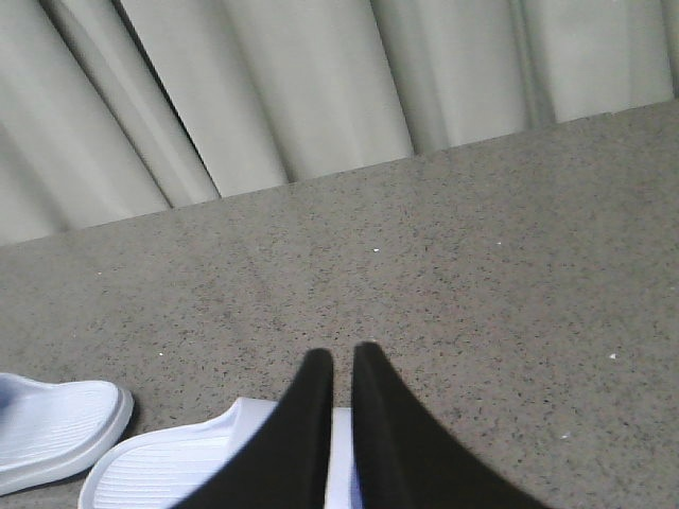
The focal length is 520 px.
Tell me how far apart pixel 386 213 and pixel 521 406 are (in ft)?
0.882

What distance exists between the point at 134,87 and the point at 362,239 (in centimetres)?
32.5

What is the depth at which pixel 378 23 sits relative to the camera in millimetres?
572

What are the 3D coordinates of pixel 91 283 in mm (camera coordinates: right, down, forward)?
(-296, 47, 615)

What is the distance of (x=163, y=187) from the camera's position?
2.307 ft

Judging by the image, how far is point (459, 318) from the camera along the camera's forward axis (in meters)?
0.414

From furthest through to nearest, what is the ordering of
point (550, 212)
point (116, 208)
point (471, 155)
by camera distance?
point (116, 208) > point (471, 155) > point (550, 212)

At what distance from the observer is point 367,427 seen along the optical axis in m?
0.096

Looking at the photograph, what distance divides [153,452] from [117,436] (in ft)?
0.175

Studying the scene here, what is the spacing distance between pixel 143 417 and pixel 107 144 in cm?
38.2

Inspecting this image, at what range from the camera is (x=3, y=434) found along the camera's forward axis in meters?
0.424

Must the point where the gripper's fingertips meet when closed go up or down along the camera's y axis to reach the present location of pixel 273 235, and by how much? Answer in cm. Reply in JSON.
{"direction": "up", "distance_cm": 4.0}

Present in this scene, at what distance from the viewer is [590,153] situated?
54.3 centimetres

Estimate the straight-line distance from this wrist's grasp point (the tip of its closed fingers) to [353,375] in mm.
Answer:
4

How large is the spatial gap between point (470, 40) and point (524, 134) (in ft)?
0.418

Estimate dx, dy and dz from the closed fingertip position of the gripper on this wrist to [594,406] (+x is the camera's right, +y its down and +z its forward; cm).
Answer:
(15.6, 7.0, 20.9)

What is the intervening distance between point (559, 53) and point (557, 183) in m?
0.160

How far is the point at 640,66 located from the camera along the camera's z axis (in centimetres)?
57.0

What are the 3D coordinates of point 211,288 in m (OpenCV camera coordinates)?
(-0.137, 0.047, 0.540)

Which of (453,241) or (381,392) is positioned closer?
(381,392)

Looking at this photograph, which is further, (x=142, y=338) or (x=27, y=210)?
(x=27, y=210)

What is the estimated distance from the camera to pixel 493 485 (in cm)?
6.5

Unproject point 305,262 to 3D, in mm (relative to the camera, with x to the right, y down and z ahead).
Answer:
(-40, 20, 531)

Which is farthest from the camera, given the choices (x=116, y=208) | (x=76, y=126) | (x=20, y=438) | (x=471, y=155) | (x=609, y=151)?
(x=116, y=208)

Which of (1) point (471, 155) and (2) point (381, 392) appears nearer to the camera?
(2) point (381, 392)

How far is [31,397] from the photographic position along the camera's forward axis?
1.486 ft

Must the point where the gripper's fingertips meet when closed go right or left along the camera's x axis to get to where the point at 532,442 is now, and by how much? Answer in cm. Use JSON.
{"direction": "right", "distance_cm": 11.4}
